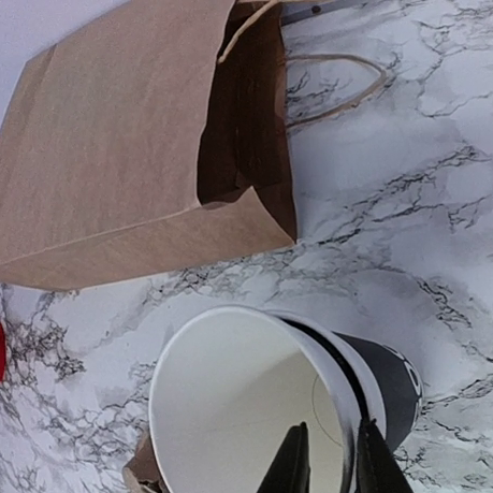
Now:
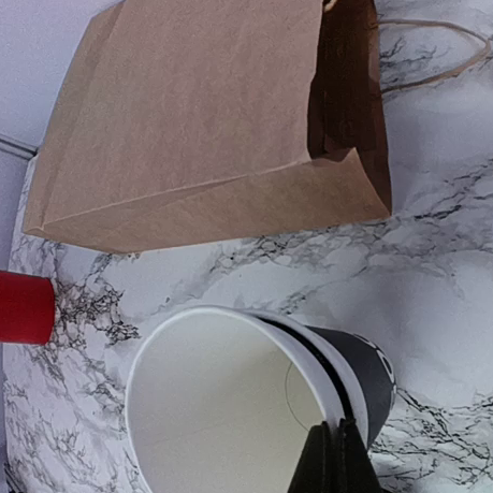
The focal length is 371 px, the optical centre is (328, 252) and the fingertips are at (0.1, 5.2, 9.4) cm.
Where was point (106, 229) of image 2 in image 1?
[46, 269]
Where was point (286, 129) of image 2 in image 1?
[182, 178]
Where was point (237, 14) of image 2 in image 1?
[148, 67]
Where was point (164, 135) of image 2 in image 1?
[87, 184]
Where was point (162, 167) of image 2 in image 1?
[85, 214]
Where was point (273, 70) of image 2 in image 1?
[173, 122]
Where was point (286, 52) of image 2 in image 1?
[184, 105]
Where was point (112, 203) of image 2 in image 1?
[46, 247]
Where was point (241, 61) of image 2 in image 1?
[148, 114]
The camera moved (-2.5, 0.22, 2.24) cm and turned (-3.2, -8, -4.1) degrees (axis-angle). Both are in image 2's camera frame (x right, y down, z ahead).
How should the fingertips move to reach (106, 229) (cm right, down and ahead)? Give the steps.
Match in image 1: (46, 269)
Lens distortion: too large to triangulate
Estimated depth: about 27.3 cm
Right of the camera: about -18.6 cm
Down from the camera: about -2.0 cm
From the fingertips = (right, down, depth) - fingertips = (-18.6, -2.0, 27.3) - (0.1, 5.2, 9.4) = (-18.7, -7.2, 17.9) cm
Between the fingers? no
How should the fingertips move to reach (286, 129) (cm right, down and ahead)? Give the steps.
Match in image 1: (182, 178)
Lens distortion: too large to triangulate
Estimated depth: about 14.4 cm
Right of the camera: about -1.7 cm
Down from the camera: about -5.0 cm
From the fingertips = (right, down, depth) - fingertips = (-1.7, -5.0, 14.4) - (0.1, 5.2, 9.4) = (-1.8, -10.2, 5.0) cm
Between the fingers? no
